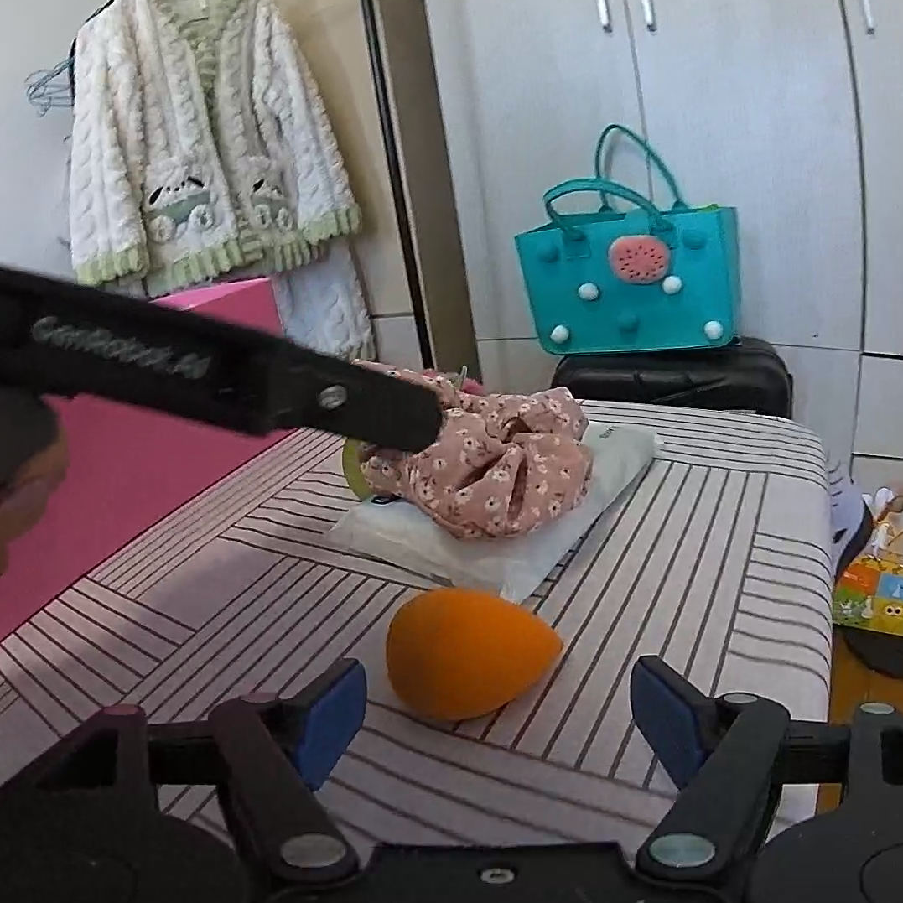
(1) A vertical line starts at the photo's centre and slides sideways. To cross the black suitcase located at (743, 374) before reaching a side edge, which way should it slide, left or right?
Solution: right
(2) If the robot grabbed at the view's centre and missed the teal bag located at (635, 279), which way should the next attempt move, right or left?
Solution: right
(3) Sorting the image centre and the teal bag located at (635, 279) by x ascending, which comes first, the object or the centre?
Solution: the centre
